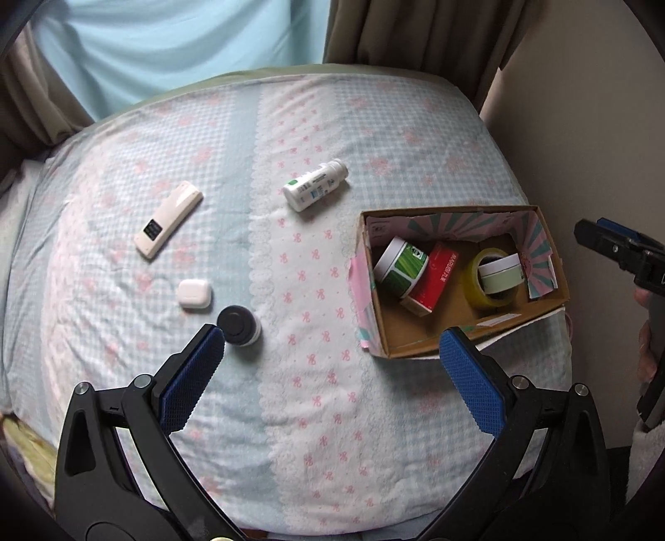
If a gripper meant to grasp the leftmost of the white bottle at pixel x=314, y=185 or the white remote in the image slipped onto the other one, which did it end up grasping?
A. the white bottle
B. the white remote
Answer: A
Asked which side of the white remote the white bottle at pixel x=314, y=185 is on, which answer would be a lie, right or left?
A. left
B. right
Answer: A
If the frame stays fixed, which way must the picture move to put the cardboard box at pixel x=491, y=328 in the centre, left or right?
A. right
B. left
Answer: B
